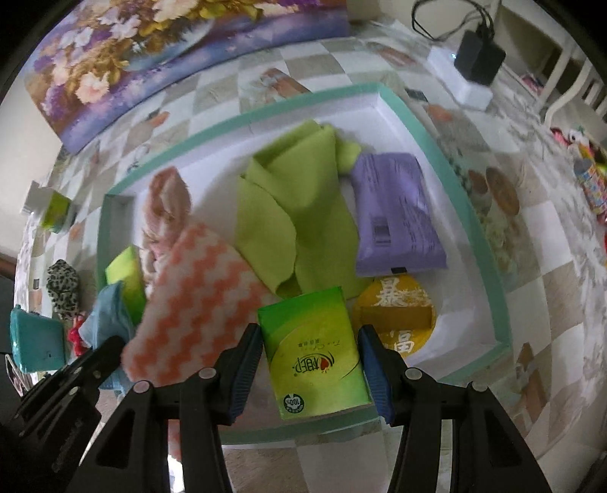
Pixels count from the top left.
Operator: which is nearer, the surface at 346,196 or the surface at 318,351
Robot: The surface at 318,351.
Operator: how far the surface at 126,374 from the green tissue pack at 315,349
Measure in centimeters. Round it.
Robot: 11 cm.
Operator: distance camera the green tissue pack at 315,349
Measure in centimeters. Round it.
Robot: 11 cm.
